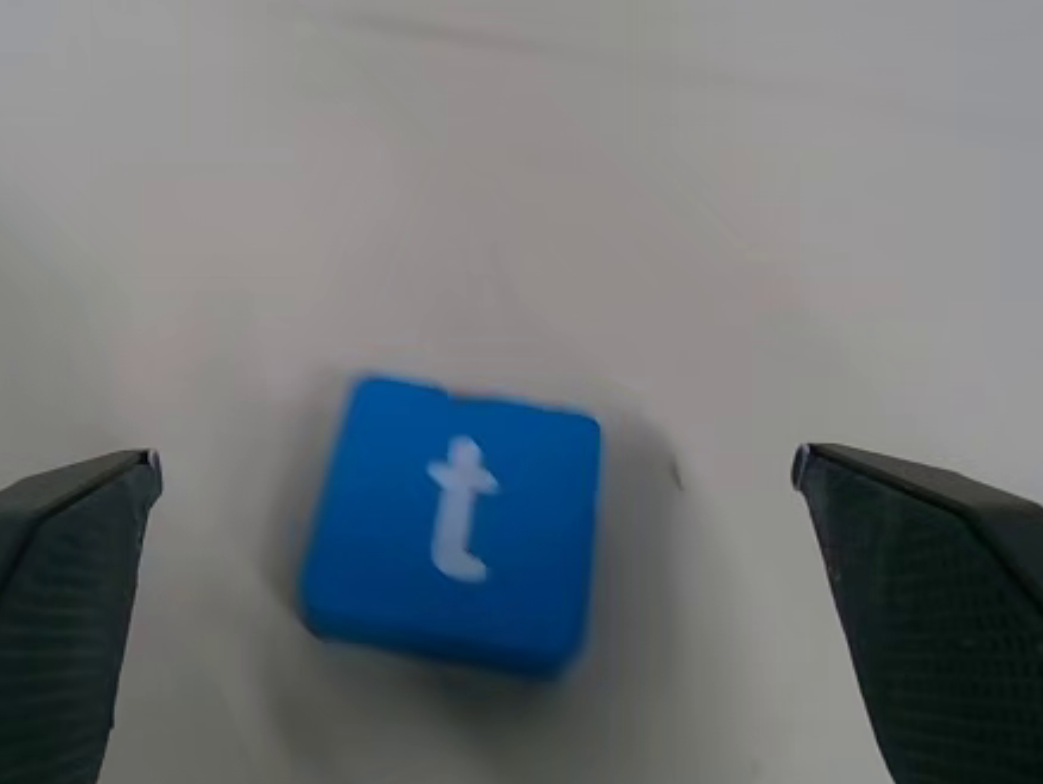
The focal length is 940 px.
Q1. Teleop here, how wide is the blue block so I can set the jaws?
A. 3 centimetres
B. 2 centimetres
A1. A

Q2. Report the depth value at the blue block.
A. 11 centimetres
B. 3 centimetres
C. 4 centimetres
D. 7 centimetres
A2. A

